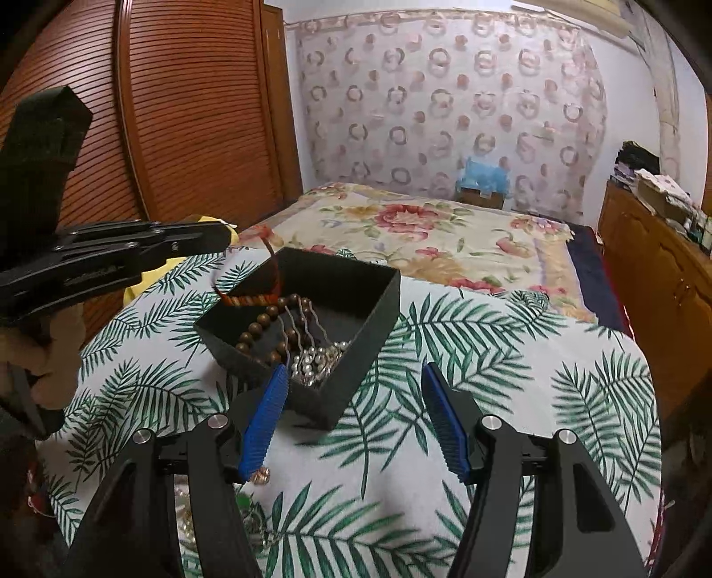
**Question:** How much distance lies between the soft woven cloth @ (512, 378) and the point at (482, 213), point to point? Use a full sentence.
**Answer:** The distance separating the soft woven cloth @ (512, 378) and the point at (482, 213) is roughly 113.3 centimetres.

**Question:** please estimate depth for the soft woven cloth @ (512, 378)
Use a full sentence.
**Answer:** The estimated depth of the soft woven cloth @ (512, 378) from the camera is 19.1 centimetres.

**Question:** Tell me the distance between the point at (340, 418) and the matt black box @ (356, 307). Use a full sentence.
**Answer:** From the point at (340, 418) to the matt black box @ (356, 307) it is 11.1 centimetres.

